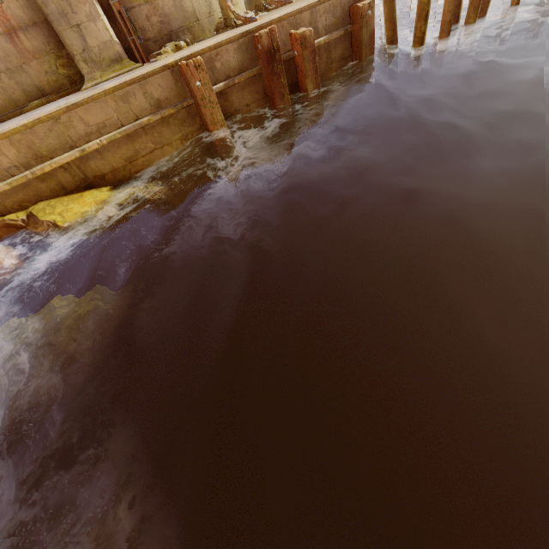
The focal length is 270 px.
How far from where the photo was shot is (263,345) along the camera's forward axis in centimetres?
340

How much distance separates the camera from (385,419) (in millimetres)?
2535

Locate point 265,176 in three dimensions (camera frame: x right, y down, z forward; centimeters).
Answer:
(-21, -230, 641)

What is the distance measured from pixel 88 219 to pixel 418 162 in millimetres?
6476

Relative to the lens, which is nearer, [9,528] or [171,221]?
[9,528]

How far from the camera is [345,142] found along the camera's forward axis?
21.3 ft

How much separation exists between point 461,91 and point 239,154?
5649 millimetres

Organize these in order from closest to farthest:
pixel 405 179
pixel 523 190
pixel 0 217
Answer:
1. pixel 523 190
2. pixel 405 179
3. pixel 0 217

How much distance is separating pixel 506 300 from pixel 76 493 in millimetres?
4714

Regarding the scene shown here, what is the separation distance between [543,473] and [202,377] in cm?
315

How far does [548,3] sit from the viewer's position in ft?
20.4

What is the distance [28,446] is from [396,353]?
412 centimetres

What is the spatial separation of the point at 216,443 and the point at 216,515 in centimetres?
56

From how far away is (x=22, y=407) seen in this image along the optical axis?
3148mm

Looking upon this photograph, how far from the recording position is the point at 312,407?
2770 millimetres

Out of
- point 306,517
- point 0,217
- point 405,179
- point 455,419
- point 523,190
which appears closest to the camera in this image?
point 306,517

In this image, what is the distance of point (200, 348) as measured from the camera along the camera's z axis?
11.9 ft

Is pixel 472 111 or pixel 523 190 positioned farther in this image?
pixel 472 111

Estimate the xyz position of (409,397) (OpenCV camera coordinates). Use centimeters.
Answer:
(128, 117, 260)

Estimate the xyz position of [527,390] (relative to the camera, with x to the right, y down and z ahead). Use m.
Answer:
(2.22, 1.02, 2.40)

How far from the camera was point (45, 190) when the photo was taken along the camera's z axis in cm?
553

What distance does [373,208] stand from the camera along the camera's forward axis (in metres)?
4.61

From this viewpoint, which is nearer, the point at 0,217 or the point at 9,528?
the point at 9,528
